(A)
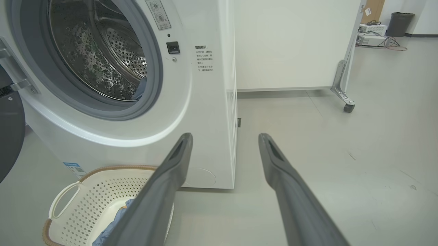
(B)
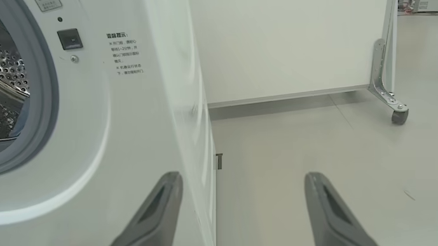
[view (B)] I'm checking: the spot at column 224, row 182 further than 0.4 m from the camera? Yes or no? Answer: Yes.
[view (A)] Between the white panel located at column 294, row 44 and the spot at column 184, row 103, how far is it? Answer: 0.802 m.
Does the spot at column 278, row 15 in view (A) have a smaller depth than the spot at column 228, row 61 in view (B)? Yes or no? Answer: Yes.
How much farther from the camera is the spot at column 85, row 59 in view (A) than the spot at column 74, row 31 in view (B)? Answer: 0.124 m.
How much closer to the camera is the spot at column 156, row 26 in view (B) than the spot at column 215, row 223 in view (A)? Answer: 0.152 m.
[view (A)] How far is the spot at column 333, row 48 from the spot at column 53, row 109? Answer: 1.192 m.
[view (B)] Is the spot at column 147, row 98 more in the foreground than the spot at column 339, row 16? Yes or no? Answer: Yes.
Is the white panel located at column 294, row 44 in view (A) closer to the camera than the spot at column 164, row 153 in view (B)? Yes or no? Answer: No.
